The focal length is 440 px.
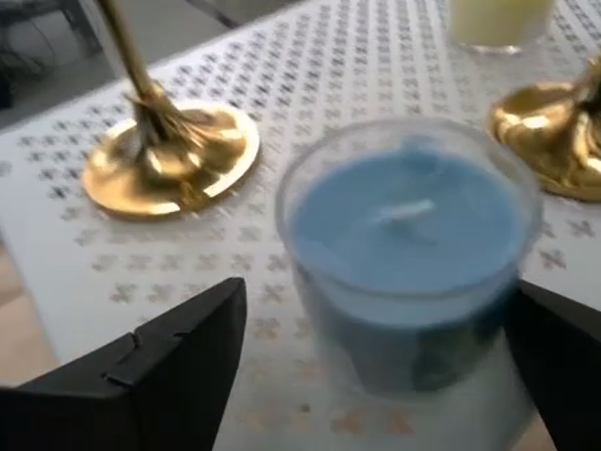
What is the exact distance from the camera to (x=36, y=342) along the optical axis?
31.9 centimetres

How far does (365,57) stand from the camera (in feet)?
0.714

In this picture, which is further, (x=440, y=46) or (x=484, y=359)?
(x=440, y=46)

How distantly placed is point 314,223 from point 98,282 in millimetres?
80

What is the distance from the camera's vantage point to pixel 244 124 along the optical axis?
18.4cm

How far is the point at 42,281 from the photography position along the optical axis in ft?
0.461

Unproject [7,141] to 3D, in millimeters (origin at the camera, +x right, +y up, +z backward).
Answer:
(-131, 38, -205)

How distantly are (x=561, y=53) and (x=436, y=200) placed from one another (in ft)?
0.524

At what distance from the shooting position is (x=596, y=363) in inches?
2.69

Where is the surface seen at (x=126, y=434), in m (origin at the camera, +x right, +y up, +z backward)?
(-0.023, -0.028, -0.059)

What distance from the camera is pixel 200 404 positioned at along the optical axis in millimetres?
82

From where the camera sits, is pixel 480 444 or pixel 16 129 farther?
pixel 16 129

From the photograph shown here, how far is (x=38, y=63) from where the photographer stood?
2.692 metres

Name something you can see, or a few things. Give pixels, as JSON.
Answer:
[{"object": "glass jar", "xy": [404, 270]}]

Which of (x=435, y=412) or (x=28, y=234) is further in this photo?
(x=28, y=234)

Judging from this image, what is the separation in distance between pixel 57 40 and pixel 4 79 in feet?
1.503

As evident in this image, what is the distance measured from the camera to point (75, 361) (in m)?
0.068

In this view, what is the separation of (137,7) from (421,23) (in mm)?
3590
